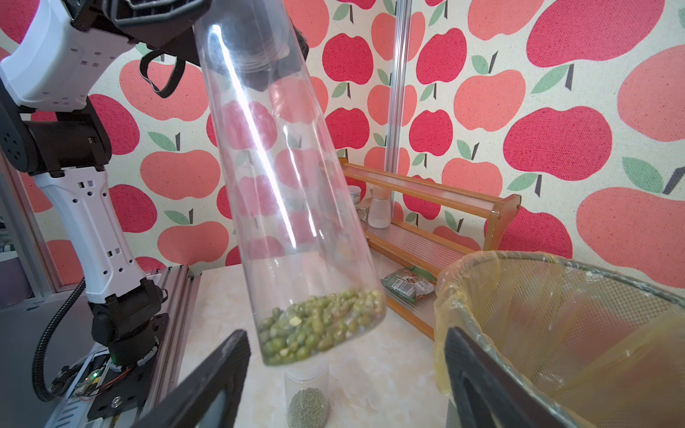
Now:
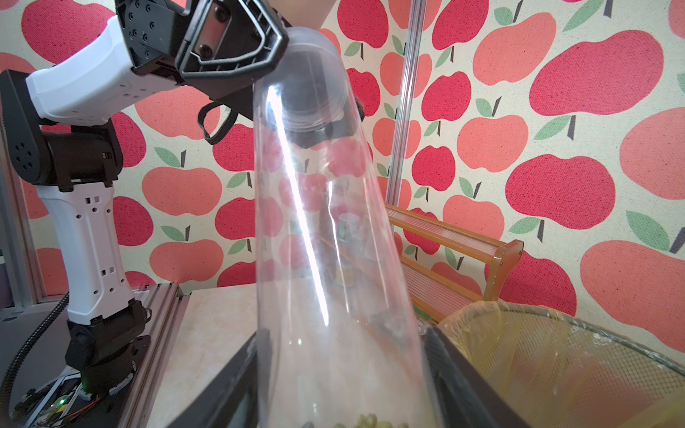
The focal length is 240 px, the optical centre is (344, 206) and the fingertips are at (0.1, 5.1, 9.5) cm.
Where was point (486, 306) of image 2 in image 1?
[485, 255]
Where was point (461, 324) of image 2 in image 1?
[461, 271]
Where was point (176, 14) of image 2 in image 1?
out of view
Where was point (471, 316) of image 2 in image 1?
[471, 265]
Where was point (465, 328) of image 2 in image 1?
[464, 275]
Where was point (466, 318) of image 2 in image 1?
[466, 266]
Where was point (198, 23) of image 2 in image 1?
out of view
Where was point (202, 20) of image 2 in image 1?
out of view
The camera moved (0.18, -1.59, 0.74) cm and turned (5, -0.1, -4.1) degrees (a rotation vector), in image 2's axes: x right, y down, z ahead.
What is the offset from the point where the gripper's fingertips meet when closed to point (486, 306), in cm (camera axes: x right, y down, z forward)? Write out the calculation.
Same point in image 1: (485, 255)
Lens distortion: small, but non-square pixels can throw off triangulation
Estimated depth: about 28.7 cm
Right of the camera: about 17.1 cm
Down from the camera: about 11.2 cm
Offset = (right, down, depth) - fingertips = (17.1, 11.2, 28.7) - (0.1, 5.1, 9.5) = (17.0, 6.1, 19.2) cm
If I closed now, would that point be between the fingertips? no
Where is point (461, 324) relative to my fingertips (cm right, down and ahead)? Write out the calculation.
Same point in image 1: (461, 271)
Lens distortion: small, but non-square pixels can throw off triangulation
Estimated depth: about 25.5 cm
Right of the camera: about 12.5 cm
Down from the camera: about 11.7 cm
Offset = (right, down, depth) - fingertips = (12.5, 11.7, 25.5) - (0.1, 5.1, 9.5) = (12.4, 6.6, 16.0) cm
If I closed now, would that point be between the fingertips? no
